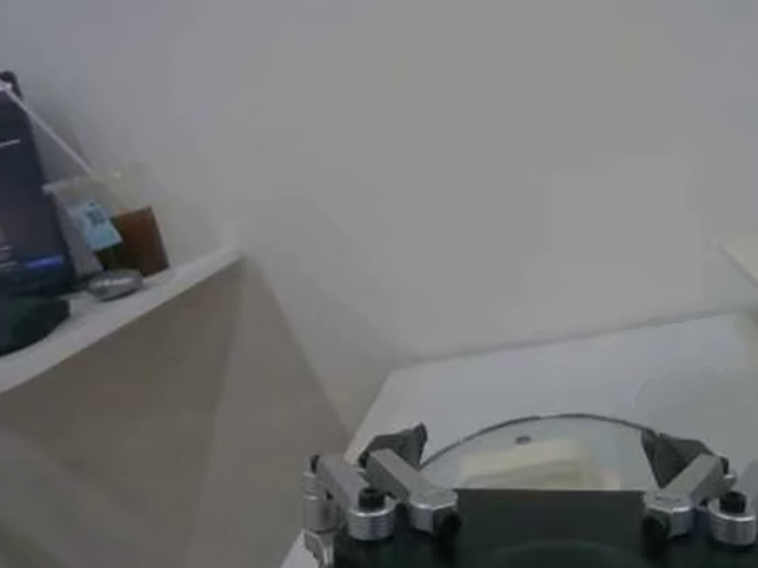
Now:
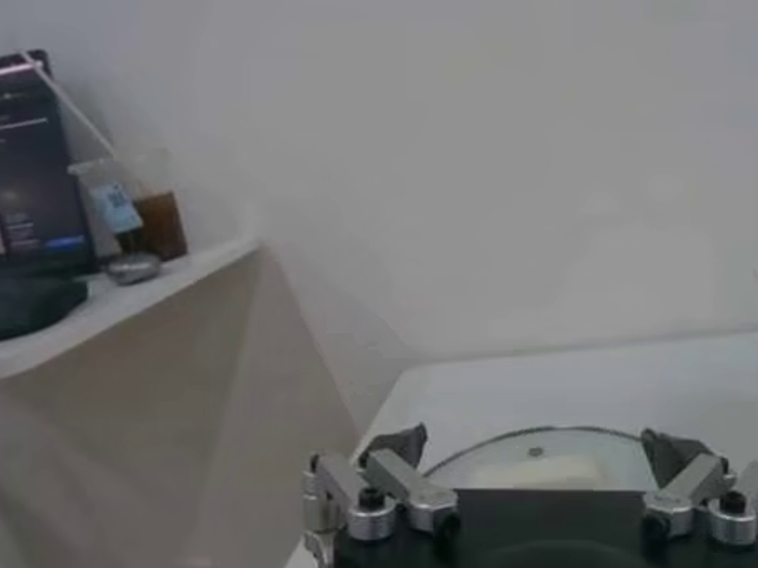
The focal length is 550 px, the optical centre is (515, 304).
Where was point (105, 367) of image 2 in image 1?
[91, 386]
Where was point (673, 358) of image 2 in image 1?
[655, 343]
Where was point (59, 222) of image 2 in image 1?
[36, 243]
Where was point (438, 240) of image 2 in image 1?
[419, 240]
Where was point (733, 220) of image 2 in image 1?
[706, 205]
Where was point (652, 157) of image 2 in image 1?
[623, 147]
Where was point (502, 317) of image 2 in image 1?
[486, 313]
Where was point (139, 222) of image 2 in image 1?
[118, 238]
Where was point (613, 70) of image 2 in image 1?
[581, 64]
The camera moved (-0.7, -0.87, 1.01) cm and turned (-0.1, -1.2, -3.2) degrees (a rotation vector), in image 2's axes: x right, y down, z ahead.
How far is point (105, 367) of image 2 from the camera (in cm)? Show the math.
In image 1: (91, 386)
Lens distortion: small
With the camera's turn undone = (91, 386) rotated by (0.1, 1.2, 3.2) degrees = (105, 361)
Parallax in y = 361 − 367 = -6 px, too small to triangulate
Depth ≈ 86.0 cm
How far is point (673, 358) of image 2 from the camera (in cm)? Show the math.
In image 1: (655, 343)
Lens distortion: small
With the camera's turn undone = (655, 343) rotated by (0.1, 1.2, 3.2) degrees = (665, 350)
Parallax in x = 665 − 673 = -8 px, too small to triangulate
Depth ≈ 64.1 cm
